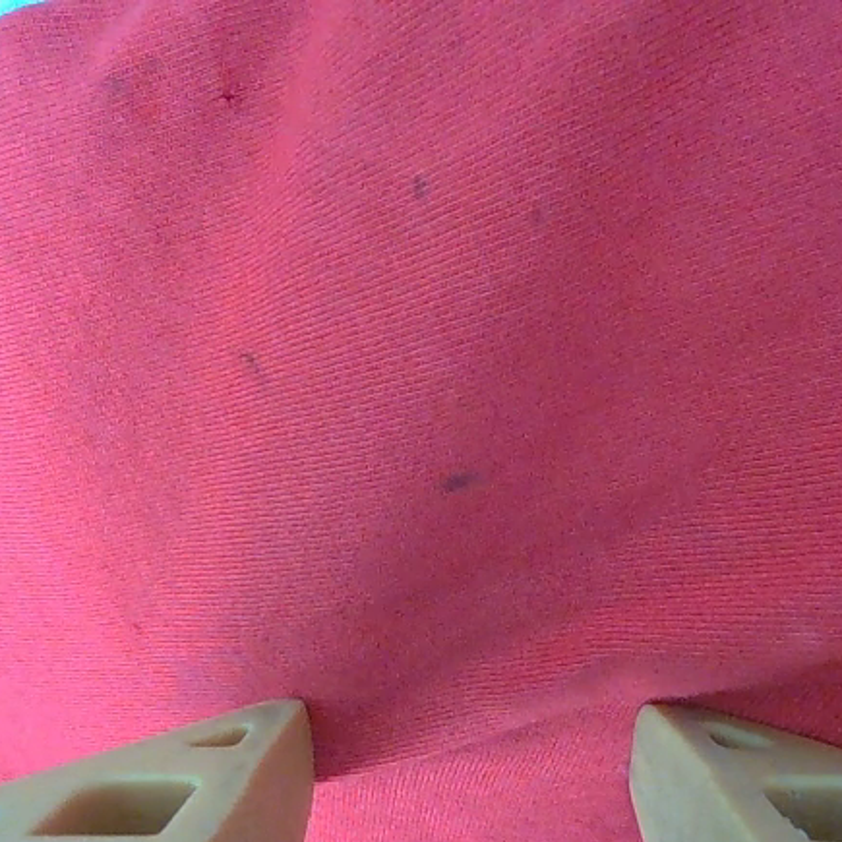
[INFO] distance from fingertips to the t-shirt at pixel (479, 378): 4.6cm
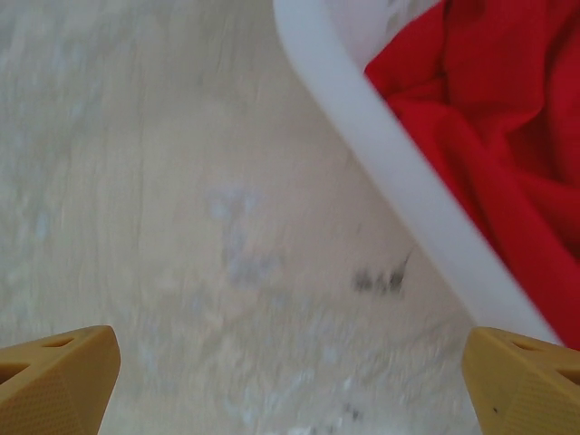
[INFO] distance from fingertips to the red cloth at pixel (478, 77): 17.9cm
